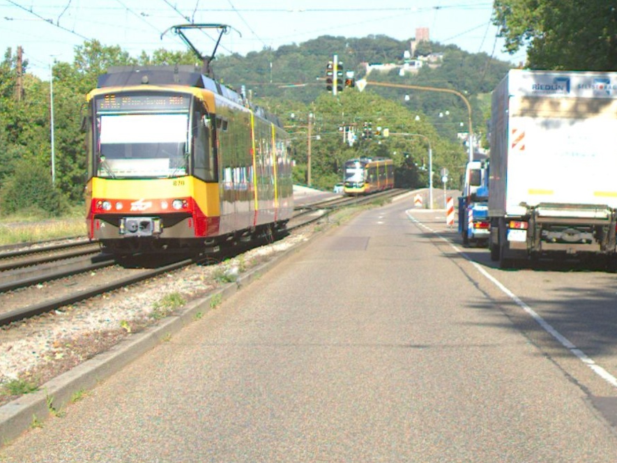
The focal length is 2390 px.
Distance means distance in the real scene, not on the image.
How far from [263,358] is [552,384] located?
10.1ft

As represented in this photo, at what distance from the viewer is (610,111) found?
45075 millimetres

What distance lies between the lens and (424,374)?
19.9 metres

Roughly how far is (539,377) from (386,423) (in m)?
4.36

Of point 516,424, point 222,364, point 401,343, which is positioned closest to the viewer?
point 516,424

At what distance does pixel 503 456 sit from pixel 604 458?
0.58 metres

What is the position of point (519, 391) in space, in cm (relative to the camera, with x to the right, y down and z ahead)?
(161, 121, 1826)

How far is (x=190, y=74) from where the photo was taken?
4602cm

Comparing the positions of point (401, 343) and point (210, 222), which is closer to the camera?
point (401, 343)

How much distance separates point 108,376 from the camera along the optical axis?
1785cm

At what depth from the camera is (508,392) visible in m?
18.2

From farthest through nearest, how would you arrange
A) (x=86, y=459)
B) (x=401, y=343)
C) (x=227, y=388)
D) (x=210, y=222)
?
(x=210, y=222)
(x=401, y=343)
(x=227, y=388)
(x=86, y=459)

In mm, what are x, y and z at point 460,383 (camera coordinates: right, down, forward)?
(1196, 1191, 18847)

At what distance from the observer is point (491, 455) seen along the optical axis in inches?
542

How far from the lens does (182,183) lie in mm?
44760

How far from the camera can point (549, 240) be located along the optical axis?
4558cm

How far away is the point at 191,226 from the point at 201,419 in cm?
2979

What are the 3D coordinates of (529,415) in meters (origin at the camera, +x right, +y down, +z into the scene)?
(1.51, 1.25, 16.38)

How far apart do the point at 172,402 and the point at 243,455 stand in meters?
3.36

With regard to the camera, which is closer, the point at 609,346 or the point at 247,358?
the point at 247,358

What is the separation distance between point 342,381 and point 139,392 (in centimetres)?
199

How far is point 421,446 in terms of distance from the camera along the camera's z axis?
14.2 meters
